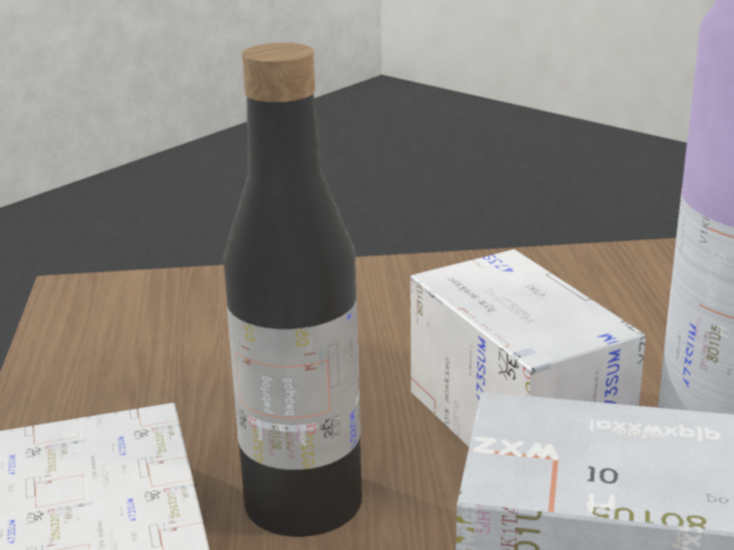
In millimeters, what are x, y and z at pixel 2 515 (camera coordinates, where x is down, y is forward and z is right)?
(108, 503, -163)

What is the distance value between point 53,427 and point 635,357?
0.964 ft

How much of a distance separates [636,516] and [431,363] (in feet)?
1.093

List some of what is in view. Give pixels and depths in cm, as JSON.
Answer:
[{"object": "bottle", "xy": [292, 312], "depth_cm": 49.2}]

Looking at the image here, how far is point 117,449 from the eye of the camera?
0.547 m

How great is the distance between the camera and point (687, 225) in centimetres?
51.1

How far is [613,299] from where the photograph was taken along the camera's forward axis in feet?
2.498

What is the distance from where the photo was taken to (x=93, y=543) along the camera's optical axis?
0.485 metres

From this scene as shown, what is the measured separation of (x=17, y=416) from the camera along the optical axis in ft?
2.123

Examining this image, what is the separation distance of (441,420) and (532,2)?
2937 mm

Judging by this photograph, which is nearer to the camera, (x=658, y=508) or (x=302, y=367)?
(x=658, y=508)

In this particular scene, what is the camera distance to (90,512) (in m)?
0.504

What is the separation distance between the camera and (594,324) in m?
0.571

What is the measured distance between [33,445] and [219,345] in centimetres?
18.3

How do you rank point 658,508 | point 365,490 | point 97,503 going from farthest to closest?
point 365,490 → point 97,503 → point 658,508

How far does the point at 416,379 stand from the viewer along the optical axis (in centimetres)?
65.1

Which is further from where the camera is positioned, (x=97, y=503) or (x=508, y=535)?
(x=97, y=503)

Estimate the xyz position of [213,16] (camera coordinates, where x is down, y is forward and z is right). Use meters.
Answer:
(-0.746, 3.246, -0.442)
